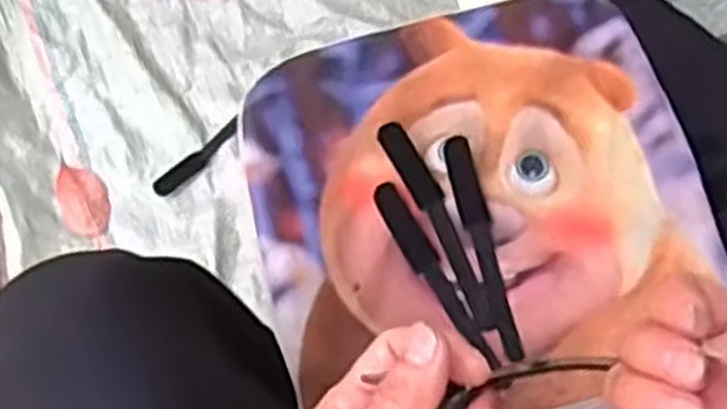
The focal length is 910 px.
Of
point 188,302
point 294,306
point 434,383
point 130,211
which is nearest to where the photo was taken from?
point 434,383

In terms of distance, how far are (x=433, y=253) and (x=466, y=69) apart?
12.3 cm

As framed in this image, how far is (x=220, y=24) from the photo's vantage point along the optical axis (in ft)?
2.87

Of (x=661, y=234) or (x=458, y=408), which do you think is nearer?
(x=458, y=408)

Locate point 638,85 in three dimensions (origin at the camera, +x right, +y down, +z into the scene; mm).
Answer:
(168, -73, 563)

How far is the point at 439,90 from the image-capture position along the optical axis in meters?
0.58

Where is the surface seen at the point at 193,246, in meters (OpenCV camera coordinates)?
(-0.150, 0.037, 0.797)

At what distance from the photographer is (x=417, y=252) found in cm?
53.8

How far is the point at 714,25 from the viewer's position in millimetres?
765

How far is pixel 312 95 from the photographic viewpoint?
57.2 cm

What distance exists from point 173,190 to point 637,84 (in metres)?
0.43

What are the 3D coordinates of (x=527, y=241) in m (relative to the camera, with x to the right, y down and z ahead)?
(0.097, 0.022, 0.544)

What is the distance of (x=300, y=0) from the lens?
0.88 metres

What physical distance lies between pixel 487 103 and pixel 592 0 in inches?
3.71

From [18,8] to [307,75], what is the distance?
45.4 cm

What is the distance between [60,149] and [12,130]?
5.0cm

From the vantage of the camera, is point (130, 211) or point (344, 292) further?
point (130, 211)

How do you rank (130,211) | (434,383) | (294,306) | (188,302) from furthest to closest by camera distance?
(130,211) → (294,306) → (188,302) → (434,383)

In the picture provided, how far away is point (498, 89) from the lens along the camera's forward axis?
572mm

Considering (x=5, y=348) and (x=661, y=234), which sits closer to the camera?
(x=5, y=348)

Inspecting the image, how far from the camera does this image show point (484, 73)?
57.5 cm

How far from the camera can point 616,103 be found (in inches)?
22.17

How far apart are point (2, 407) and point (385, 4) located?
632mm
